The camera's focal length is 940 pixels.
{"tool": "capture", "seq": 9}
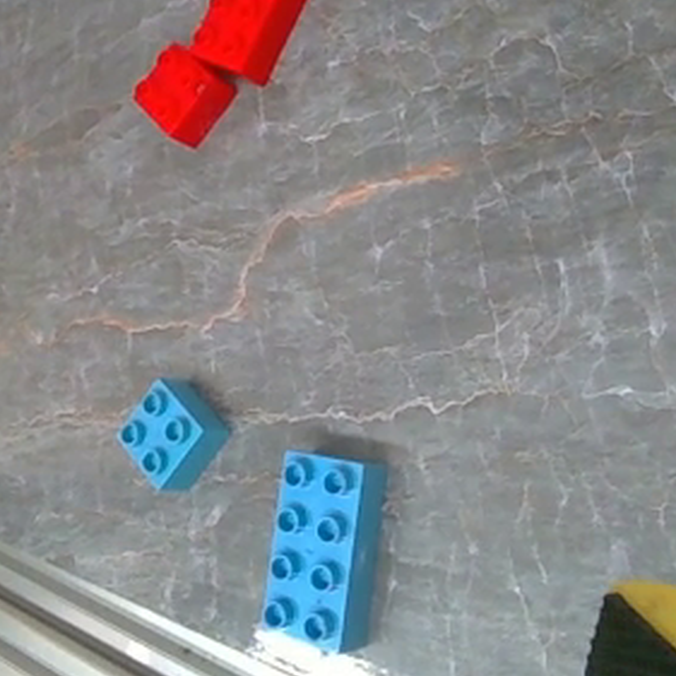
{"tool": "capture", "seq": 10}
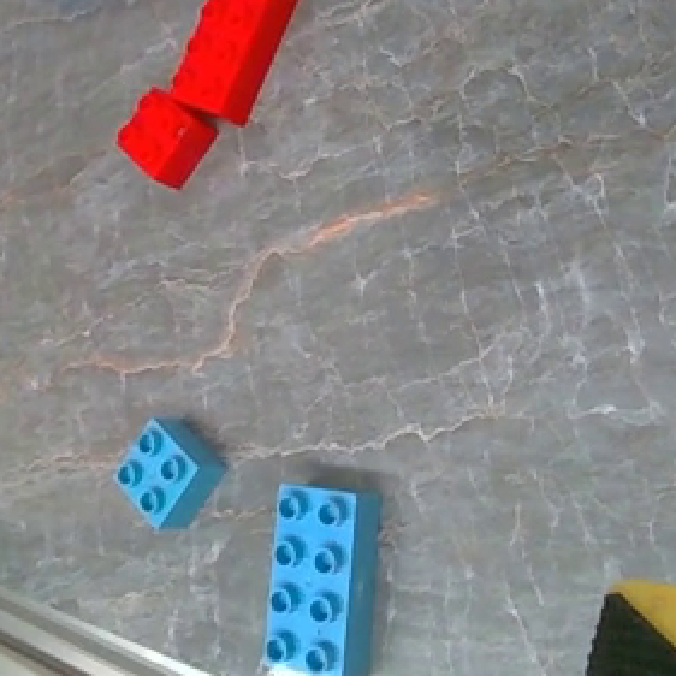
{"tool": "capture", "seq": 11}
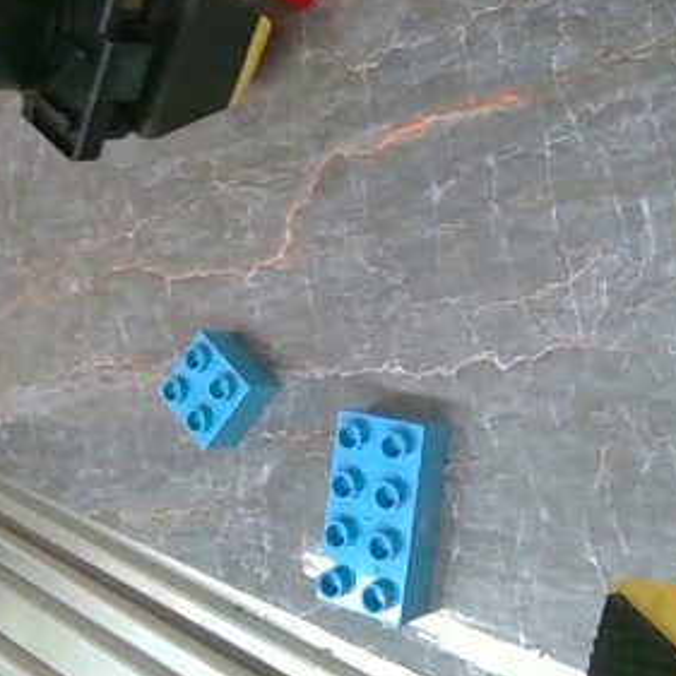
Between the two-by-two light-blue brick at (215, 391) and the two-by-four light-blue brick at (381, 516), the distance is 78 millimeters.
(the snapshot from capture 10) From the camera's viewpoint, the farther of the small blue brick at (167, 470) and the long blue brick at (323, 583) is the small blue brick.
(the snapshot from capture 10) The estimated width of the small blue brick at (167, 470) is 38 millimeters.
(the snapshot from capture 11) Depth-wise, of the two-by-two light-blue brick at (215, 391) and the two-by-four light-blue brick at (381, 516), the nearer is the two-by-four light-blue brick.
